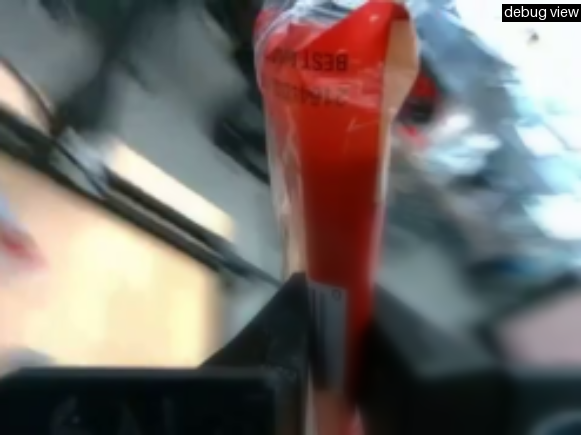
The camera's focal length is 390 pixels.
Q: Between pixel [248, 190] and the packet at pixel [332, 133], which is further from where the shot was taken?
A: Pixel [248, 190]
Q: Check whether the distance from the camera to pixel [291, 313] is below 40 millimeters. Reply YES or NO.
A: NO
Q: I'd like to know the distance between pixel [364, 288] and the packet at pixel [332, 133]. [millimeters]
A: Approximately 31 millimeters
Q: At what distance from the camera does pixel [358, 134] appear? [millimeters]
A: Approximately 68 millimeters
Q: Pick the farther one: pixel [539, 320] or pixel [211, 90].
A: Pixel [211, 90]
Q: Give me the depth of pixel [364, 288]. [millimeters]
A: Approximately 77 millimeters
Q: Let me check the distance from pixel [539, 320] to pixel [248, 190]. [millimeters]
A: Approximately 2078 millimeters
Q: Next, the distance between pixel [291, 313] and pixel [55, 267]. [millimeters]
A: Approximately 551 millimeters
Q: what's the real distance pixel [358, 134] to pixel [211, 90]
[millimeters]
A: Approximately 3708 millimeters
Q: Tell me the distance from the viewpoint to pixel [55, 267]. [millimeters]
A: Approximately 523 millimeters
